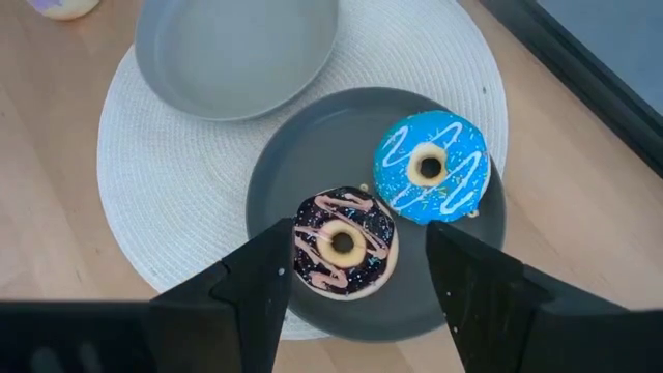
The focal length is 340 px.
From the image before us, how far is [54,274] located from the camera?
0.294m

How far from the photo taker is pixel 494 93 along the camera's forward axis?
26.9cm

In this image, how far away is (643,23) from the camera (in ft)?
0.880

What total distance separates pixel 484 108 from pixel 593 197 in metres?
0.100

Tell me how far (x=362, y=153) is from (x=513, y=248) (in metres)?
0.131

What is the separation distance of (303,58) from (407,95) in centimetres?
10.3

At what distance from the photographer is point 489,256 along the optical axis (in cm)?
7.7

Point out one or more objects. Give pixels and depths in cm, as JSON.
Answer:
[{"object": "dark grey plate", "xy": [276, 197], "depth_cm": 27.0}, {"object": "blue donut", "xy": [455, 192], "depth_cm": 22.8}, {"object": "brown sprinkled donut", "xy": [315, 254], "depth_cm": 23.5}]

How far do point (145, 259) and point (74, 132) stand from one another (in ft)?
0.509

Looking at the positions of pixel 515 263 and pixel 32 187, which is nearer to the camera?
pixel 515 263

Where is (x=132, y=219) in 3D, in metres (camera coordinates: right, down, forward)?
(-0.173, 0.030, 0.296)

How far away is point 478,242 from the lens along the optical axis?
0.280 feet

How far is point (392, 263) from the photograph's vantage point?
235 millimetres

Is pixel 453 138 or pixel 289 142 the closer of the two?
pixel 453 138

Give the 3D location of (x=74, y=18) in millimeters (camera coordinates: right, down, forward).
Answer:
(-275, -181, 361)

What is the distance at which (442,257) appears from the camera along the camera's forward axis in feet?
0.309

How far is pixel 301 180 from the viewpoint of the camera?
27.2 cm

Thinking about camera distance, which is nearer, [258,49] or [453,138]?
[453,138]
